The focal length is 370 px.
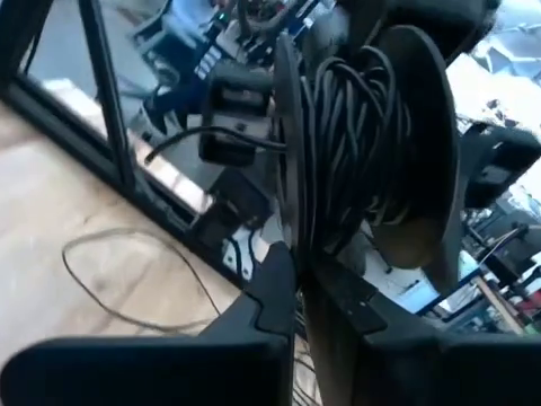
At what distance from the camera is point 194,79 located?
7.155ft

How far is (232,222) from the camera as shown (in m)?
0.524

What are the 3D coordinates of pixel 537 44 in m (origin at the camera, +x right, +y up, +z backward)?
(2.946, 1.751, -4.070)

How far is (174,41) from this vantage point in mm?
2105

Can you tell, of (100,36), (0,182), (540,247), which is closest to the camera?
(0,182)

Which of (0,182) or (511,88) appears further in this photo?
(511,88)

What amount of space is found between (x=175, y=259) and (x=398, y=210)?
1.367 ft

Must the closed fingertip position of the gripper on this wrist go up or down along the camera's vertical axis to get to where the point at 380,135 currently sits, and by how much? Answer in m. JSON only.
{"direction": "up", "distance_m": 0.038}

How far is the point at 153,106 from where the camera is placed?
2.461 meters

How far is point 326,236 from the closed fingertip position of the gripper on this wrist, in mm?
12

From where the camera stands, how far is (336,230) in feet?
0.367

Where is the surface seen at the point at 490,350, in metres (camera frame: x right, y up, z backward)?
(0.021, -0.014, -0.035)

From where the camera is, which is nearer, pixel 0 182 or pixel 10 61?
pixel 0 182

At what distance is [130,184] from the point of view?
50.3cm

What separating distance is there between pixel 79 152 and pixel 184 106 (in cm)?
196.2

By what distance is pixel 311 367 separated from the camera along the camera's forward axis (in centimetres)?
52.8

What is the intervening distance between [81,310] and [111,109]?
25.8 cm

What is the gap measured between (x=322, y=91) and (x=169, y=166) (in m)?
0.588

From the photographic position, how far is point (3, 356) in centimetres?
26.8

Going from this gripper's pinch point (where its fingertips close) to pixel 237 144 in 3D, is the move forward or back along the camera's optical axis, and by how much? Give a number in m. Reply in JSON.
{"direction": "forward", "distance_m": 0.092}

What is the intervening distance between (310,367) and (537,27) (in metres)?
5.026

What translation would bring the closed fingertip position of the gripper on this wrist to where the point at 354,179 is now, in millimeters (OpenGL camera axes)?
(18, 25, -1)

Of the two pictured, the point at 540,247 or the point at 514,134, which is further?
the point at 540,247

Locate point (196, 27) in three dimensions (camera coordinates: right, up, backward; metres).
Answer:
(-0.421, 0.996, -2.048)

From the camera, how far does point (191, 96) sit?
7.551 ft

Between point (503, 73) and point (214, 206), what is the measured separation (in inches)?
195.38

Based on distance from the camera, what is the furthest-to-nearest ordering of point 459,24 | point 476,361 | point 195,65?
point 195,65 > point 459,24 > point 476,361
